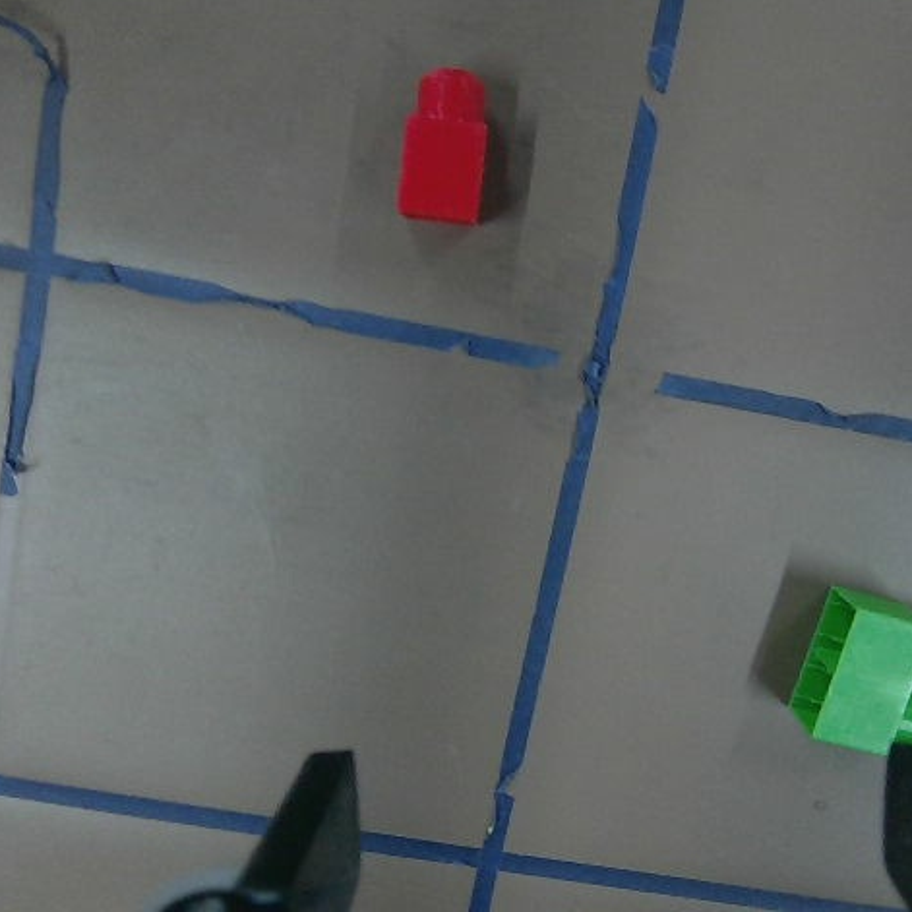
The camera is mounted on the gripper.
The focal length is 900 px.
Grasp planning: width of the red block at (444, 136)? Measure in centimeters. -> Maybe 3.0 centimeters.
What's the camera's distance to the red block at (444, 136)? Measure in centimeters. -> Its depth is about 34.4 centimeters.
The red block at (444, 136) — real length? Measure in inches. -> 2.3 inches.
